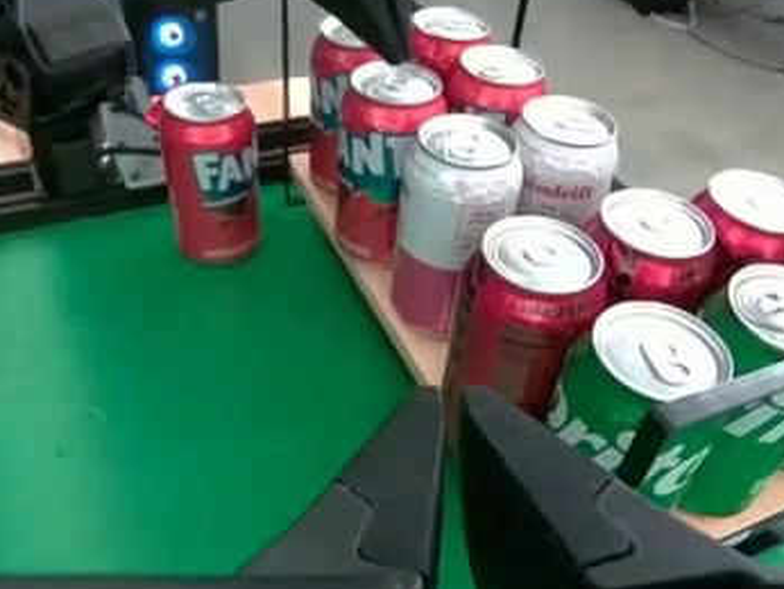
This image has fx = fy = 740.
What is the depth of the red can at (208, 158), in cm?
52.1
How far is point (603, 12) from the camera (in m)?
3.287
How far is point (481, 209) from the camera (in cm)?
38.7
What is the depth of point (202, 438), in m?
0.437
